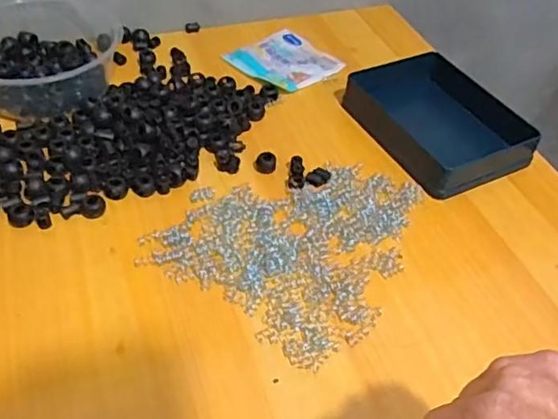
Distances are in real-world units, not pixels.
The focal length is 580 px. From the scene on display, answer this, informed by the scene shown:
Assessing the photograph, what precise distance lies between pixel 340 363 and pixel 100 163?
0.243 m

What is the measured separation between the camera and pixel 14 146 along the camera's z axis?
466 millimetres

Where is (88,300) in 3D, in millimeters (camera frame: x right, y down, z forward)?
(-126, 60, 384)

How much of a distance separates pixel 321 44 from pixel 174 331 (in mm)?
378

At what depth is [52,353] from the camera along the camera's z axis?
1.165 feet

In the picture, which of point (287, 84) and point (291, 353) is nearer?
point (291, 353)

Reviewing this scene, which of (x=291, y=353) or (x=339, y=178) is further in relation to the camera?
(x=339, y=178)

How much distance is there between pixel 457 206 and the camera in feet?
1.523

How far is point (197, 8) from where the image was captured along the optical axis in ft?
2.082

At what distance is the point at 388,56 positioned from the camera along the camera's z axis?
617 mm

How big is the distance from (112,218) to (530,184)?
343mm

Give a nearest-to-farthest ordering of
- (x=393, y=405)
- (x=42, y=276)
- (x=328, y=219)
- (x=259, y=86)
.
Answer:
(x=393, y=405) → (x=42, y=276) → (x=328, y=219) → (x=259, y=86)

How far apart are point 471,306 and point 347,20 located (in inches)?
15.57

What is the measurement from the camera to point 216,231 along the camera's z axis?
0.425 m

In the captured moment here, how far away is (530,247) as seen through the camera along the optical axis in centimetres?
44.2

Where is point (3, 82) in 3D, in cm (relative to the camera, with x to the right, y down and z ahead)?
(-24.6, -11.3, 51.8)

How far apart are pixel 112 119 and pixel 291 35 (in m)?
0.244

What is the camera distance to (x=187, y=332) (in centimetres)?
37.2

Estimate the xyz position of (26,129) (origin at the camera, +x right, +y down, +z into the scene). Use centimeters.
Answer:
(-21.2, -6.7, 48.8)

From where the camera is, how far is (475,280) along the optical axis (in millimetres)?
415

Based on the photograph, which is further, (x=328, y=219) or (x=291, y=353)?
(x=328, y=219)

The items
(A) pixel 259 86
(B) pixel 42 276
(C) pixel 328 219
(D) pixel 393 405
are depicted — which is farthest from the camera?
(A) pixel 259 86

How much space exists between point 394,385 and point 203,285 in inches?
5.53
